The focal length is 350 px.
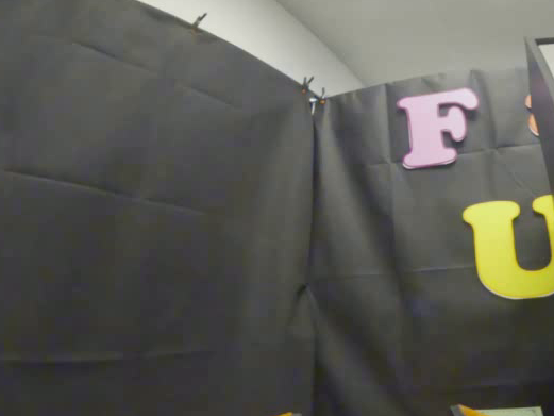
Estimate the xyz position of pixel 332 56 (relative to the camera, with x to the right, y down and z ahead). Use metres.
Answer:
(0.442, -1.714, 3.062)

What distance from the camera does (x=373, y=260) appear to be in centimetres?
113.1

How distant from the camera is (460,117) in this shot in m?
1.140

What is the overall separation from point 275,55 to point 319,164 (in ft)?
4.484

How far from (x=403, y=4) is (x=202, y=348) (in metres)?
3.090

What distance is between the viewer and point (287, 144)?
1.407 m

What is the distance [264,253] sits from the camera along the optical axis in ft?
3.726

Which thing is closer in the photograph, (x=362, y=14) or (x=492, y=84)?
(x=492, y=84)

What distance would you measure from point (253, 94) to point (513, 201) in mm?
1090

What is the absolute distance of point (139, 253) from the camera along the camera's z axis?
32.86 inches

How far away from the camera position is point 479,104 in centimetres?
112.1

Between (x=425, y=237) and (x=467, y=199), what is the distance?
21.0 cm

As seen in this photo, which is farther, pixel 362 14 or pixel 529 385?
pixel 362 14

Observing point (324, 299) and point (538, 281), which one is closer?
point (538, 281)

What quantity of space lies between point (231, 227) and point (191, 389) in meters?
0.566

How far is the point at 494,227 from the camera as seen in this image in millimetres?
903

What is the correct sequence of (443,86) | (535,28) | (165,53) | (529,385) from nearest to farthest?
1. (529,385)
2. (165,53)
3. (443,86)
4. (535,28)

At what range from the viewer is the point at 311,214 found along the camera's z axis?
1372 millimetres

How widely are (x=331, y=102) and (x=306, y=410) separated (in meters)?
1.500

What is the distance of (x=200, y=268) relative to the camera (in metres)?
0.952

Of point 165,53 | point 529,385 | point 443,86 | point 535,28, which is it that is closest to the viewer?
point 529,385

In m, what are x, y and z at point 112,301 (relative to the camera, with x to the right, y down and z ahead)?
(-0.419, 0.235, 0.737)

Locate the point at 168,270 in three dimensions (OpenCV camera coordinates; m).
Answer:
(-0.301, 0.180, 0.878)
